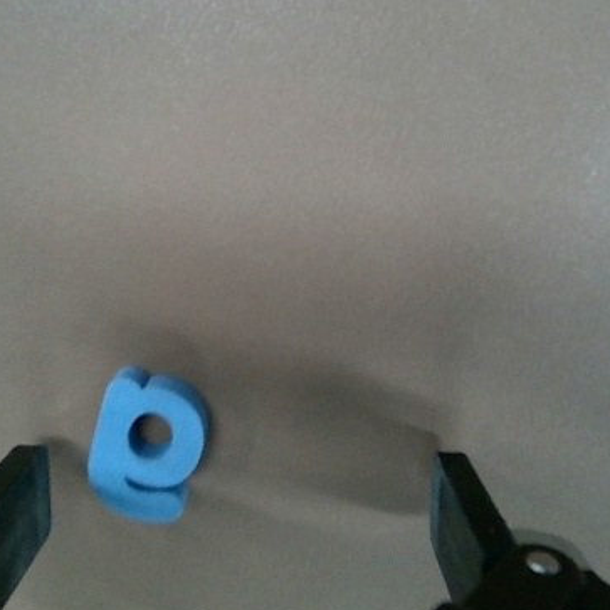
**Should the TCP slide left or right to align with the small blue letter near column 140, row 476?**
left

